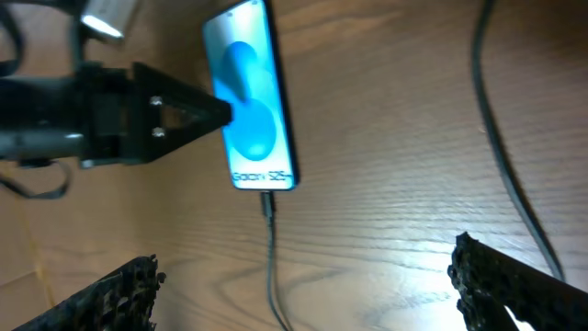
I need to point straight at the phone near (240, 33). How much left/right, how much up/down? Just 1.7 in left and 2.7 in up.
